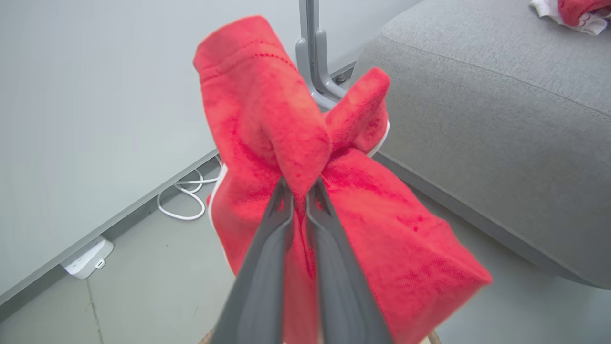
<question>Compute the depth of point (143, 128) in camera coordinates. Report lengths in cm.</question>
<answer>Roughly 46.4 centimetres.</answer>
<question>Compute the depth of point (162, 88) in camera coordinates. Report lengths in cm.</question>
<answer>Roughly 45.2 centimetres.</answer>
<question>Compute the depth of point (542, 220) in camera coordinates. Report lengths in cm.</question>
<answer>Roughly 32.3 centimetres.</answer>
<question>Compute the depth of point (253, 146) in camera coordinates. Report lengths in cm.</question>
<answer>Roughly 10.1 centimetres.</answer>
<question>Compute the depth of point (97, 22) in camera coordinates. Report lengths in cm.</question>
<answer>Roughly 33.4 centimetres.</answer>
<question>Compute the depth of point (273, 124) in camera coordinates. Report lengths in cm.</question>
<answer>Roughly 9.0 centimetres.</answer>
